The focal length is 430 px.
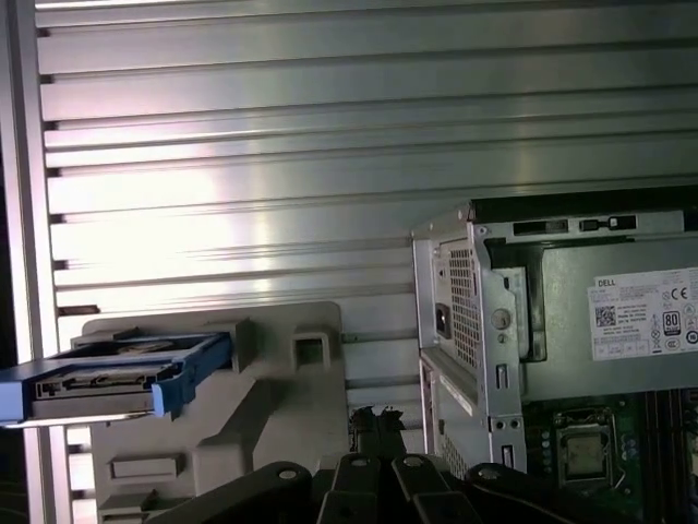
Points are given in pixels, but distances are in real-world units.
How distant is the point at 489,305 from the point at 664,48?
1.120ft

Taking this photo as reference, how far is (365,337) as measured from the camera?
0.37 m

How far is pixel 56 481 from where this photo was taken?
36.6cm

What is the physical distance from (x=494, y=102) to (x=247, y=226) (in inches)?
9.34

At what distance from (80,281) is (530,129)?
407mm

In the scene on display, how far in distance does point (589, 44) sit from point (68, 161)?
0.46 meters

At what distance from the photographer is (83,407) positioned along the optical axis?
213 mm

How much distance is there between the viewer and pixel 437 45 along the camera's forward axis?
1.205 feet

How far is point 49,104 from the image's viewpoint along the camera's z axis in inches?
14.26

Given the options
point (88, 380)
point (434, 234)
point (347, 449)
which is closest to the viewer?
point (88, 380)

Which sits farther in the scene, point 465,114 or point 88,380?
point 465,114

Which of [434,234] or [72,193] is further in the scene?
[72,193]

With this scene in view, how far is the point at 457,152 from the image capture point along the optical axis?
0.37 metres

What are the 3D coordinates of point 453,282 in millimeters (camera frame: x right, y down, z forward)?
(72, 10, 299)

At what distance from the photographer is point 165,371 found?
8.79 inches

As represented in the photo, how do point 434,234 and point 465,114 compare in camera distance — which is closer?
point 434,234

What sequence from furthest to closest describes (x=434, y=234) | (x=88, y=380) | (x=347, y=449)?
(x=347, y=449) > (x=434, y=234) > (x=88, y=380)

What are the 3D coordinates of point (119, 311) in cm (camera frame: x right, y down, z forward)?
(-19.6, 3.8, 36.6)

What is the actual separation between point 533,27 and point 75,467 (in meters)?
0.55

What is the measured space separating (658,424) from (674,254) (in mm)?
215

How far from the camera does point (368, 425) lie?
0.15 m

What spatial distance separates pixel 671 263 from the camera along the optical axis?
0.21 meters

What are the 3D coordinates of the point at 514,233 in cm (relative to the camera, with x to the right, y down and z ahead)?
(7.8, -1.6, 20.3)
